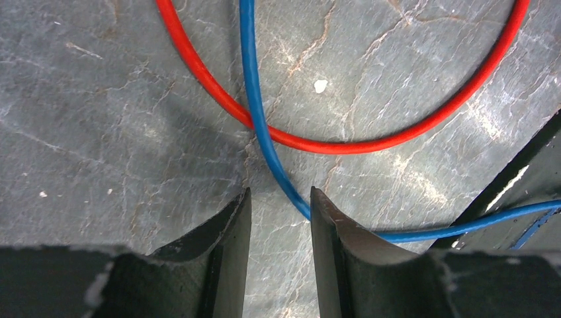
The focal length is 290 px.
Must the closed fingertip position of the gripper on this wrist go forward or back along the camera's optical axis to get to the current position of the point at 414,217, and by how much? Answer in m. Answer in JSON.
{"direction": "forward", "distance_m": 0.047}

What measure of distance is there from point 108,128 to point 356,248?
113 mm

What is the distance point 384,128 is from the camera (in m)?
0.16

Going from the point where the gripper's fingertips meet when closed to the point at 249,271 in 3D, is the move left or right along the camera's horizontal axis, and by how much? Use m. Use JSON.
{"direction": "left", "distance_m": 0.019}

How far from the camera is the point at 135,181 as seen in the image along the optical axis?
13.5cm

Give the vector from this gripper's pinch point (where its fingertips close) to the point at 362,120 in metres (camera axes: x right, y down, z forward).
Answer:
(0.045, -0.040, 0.009)

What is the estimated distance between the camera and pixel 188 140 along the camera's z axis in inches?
5.33

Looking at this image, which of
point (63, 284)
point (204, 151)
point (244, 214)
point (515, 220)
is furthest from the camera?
point (515, 220)

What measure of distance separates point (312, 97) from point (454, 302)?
124 millimetres

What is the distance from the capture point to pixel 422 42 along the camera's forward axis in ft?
0.50

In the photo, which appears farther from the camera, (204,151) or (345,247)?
(204,151)

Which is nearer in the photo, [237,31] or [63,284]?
[63,284]

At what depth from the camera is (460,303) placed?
0.101ft

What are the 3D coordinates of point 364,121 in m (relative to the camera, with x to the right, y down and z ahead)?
(0.044, -0.021, 0.159)

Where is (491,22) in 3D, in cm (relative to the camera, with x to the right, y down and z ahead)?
(11.7, -7.8, 16.0)

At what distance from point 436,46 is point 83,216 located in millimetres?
200

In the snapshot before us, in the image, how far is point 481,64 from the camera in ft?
0.55

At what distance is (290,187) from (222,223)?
0.207 ft

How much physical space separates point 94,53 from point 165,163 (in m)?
0.05

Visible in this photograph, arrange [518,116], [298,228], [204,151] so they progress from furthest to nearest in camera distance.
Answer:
[518,116], [298,228], [204,151]

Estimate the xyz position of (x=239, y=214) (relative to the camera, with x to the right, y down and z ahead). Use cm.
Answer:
(-1.7, 2.0, 10.6)

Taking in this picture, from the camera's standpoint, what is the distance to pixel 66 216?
0.13 meters

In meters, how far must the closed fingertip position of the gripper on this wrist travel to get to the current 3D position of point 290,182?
0.01

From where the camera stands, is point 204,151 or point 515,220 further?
point 515,220

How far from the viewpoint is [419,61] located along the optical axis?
156mm

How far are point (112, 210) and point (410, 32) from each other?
0.570 feet

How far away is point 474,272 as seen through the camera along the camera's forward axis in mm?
32
